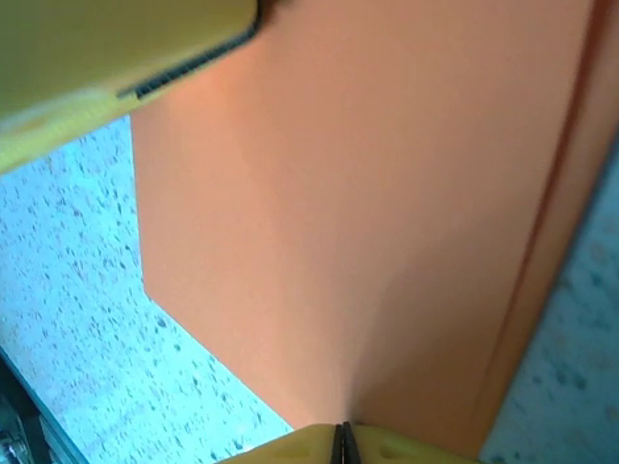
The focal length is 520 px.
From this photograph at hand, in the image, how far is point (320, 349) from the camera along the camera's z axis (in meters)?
0.091

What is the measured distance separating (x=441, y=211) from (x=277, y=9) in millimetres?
37

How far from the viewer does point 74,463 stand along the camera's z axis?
28.4cm

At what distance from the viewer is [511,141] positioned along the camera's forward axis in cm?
5.5

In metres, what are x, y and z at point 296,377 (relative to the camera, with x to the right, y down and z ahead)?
(-0.002, 0.028, 0.099)

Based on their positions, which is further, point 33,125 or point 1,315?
point 1,315

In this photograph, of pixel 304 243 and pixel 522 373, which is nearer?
pixel 522 373

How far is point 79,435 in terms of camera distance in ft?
0.823

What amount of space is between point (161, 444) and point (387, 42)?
0.153 m

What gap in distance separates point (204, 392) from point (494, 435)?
84mm

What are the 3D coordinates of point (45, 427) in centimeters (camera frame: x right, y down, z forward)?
(-15.8, 11.8, 31.1)

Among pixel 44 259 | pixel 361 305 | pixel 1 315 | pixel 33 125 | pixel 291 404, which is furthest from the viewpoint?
pixel 1 315

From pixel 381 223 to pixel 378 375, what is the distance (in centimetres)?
2.6

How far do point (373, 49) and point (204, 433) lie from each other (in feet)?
0.375

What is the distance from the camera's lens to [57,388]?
0.835 feet

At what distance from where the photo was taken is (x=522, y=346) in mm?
61

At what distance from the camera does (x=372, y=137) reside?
0.226 feet

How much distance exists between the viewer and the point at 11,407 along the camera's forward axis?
318 millimetres

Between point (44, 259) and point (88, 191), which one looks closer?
point (88, 191)

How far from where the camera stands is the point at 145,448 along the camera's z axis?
183mm

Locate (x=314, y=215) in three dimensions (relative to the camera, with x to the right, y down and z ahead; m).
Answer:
(0.001, -0.003, 0.082)

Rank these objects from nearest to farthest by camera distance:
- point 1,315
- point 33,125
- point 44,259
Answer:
point 33,125 < point 44,259 < point 1,315

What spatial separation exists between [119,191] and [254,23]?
0.076 meters
